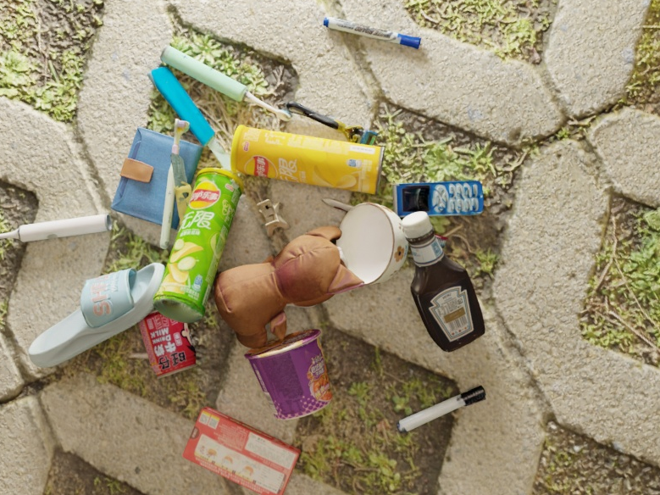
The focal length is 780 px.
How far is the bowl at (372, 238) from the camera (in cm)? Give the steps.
Opposite edges: (369, 202), (369, 284)
True span across the view ≈ 11.3 cm
Span in the image = 284 - 202 = 82 px
Depth = focal length × true span / span in the image = 780 × 11.3 / 82 = 107.5 cm
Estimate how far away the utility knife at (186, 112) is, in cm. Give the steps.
Opposite edges: (155, 68), (231, 168)
True span across the view ≈ 18.8 cm
Span in the image = √((231 - 155)² + (168 - 68)²) = 126 px
Depth = focal length × true span / span in the image = 780 × 18.8 / 126 = 116.4 cm
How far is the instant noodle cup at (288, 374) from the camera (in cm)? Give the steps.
Opposite edges: (286, 336), (317, 411)
True span across the view ≈ 11.2 cm
Span in the image = √((317 - 286)² + (411 - 336)²) = 81 px
Depth = focal length × true span / span in the image = 780 × 11.2 / 81 = 107.9 cm
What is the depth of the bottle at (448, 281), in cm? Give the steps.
Opposite edges: (411, 213), (464, 346)
True span across the view ≈ 19.1 cm
Span in the image = √((464 - 411)² + (346 - 213)²) = 143 px
Depth = focal length × true span / span in the image = 780 × 19.1 / 143 = 104.2 cm
